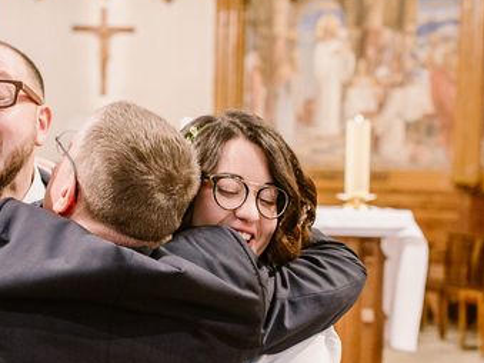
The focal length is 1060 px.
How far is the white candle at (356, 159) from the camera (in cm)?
488.3
